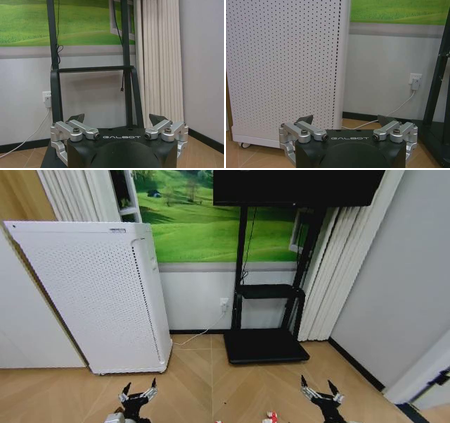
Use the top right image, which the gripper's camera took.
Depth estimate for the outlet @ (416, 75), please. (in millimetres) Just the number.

1026

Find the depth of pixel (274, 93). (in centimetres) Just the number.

63.8

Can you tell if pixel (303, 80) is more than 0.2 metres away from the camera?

Yes

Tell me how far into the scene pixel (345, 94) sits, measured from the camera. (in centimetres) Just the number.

114.9

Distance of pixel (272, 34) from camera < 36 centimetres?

No

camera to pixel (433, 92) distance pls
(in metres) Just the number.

0.910

